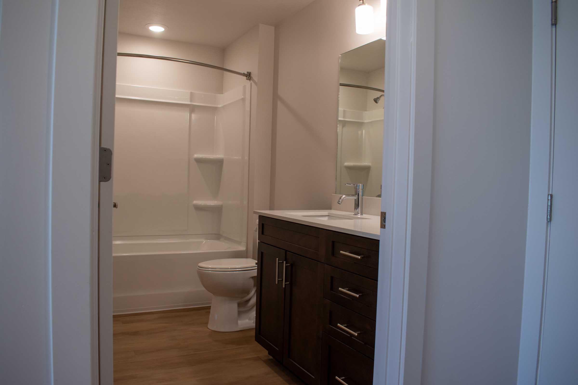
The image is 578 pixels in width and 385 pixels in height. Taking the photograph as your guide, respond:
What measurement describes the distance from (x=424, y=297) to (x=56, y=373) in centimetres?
103

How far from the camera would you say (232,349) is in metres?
2.63

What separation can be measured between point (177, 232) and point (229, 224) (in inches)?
23.3

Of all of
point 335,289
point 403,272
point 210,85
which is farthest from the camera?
point 210,85

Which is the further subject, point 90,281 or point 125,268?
point 125,268

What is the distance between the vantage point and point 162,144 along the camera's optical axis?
4211 millimetres

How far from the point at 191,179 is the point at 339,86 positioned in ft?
7.26

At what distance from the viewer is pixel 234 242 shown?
13.3ft

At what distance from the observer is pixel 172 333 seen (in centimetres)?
288

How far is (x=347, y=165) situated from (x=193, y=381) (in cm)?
154

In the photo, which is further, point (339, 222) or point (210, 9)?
point (210, 9)

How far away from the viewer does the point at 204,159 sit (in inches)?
172

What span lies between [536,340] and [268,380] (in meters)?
1.32

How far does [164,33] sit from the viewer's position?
404 centimetres

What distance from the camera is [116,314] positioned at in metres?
3.27

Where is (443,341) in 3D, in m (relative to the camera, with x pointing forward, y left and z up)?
(1.38, -0.52, -0.50)

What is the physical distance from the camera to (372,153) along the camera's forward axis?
2463 mm

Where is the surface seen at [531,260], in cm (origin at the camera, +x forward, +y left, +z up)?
(153, -90, -25)

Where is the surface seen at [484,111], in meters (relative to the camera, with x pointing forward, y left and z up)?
(1.45, -0.69, 0.29)

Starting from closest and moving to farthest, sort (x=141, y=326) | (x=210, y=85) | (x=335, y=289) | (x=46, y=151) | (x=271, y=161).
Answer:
(x=46, y=151) → (x=335, y=289) → (x=141, y=326) → (x=271, y=161) → (x=210, y=85)

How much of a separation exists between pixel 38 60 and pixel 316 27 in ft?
7.95

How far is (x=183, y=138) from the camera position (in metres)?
4.30

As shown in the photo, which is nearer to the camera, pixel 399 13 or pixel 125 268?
pixel 399 13
